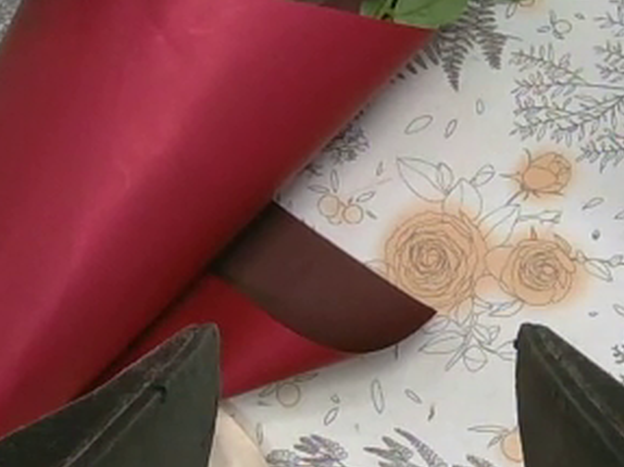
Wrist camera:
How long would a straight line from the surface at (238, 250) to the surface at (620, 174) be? 6.1 inches
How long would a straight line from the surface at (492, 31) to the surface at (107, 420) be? 11.5 inches
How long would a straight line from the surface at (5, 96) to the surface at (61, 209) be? 2.1 inches
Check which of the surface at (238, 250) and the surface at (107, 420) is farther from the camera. The surface at (238, 250)
